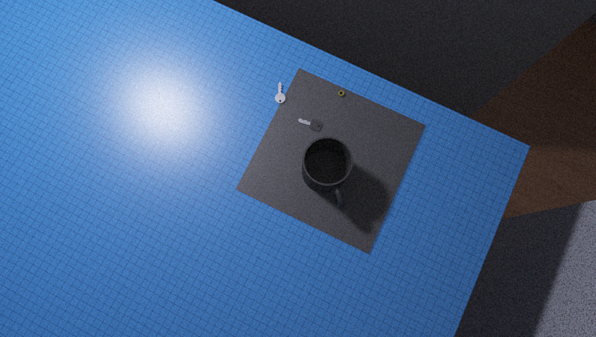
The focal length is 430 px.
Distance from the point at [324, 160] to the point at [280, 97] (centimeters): 14
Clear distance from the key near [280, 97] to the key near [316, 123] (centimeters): 4
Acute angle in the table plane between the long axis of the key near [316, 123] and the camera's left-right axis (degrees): 18
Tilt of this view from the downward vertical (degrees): 12
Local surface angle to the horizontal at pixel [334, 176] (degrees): 0
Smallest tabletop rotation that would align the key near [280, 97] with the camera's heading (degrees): 10
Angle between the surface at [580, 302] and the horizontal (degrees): 90
